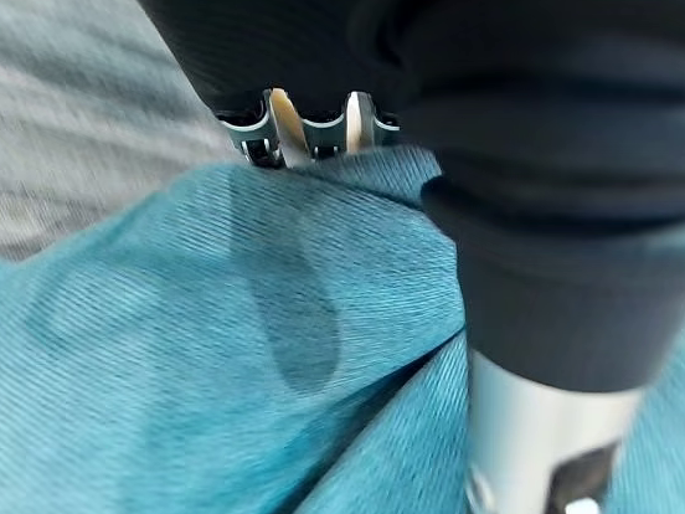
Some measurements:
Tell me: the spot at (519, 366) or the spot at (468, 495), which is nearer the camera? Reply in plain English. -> Comparing the spot at (519, 366) with the spot at (468, 495), the nearer to the camera is the spot at (519, 366).
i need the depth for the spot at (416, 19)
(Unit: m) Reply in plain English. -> The camera depth at the spot at (416, 19) is 0.058 metres.
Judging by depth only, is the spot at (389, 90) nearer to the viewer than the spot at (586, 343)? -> Nope.
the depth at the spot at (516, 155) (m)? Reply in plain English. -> The depth of the spot at (516, 155) is 0.054 metres.
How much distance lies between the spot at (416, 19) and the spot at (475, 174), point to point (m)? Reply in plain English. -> The distance from the spot at (416, 19) to the spot at (475, 174) is 0.023 metres.
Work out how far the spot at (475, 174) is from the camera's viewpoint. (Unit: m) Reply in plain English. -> The z-distance from the camera to the spot at (475, 174) is 0.062 metres.
